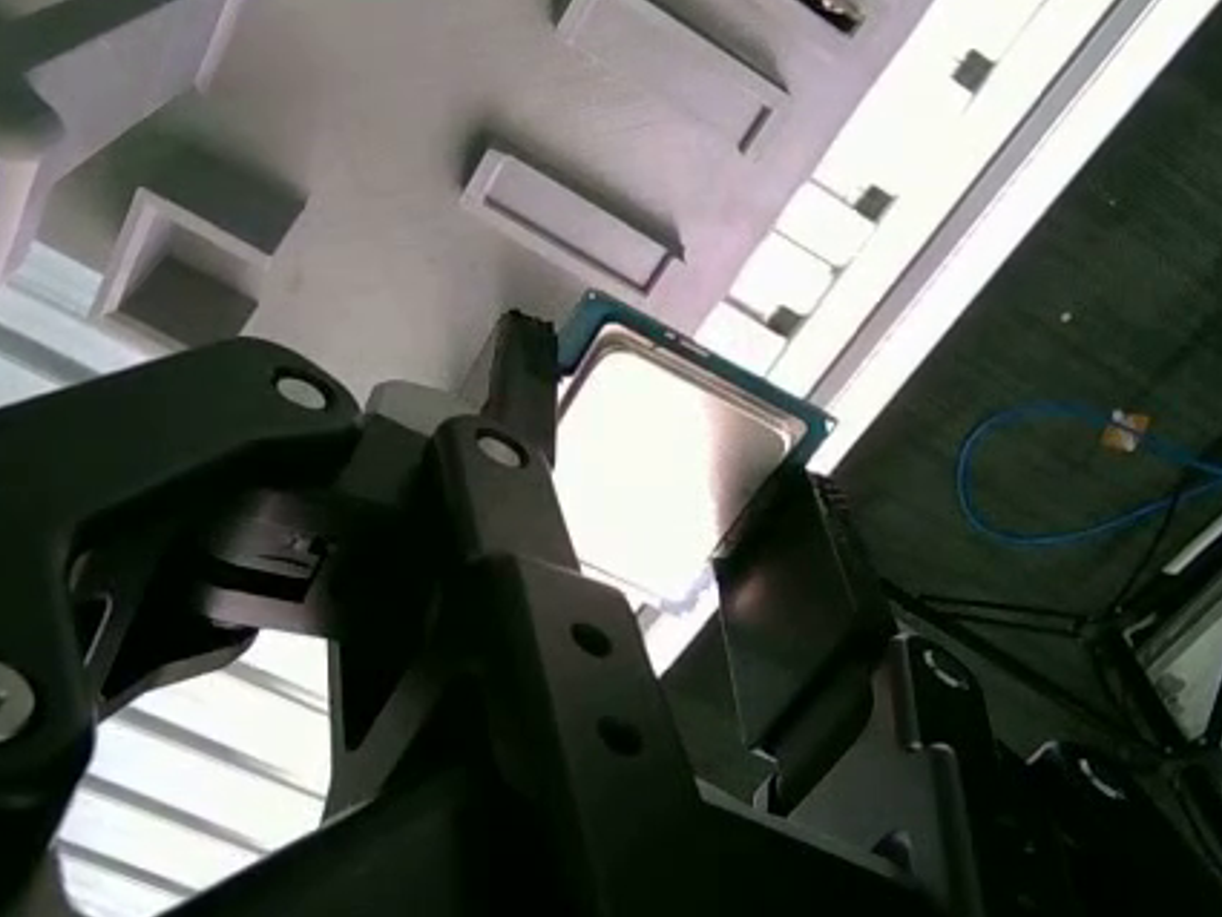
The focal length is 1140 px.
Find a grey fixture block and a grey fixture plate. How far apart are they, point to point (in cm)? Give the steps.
Grey fixture block: at (611, 21), depth: about 26.3 cm
Grey fixture plate: at (398, 44), depth: about 27.6 cm
Gap across the image: about 5.1 cm
Depth gap = 27.6 - 26.3 = 1.3 cm
Distance = sqrt(gap across the image^2 + depth gap^2) = sqrt(5.1^2 + 1.3^2) = 5.3 cm
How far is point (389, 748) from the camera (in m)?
0.097
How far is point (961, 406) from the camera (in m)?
1.276
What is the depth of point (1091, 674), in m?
1.332
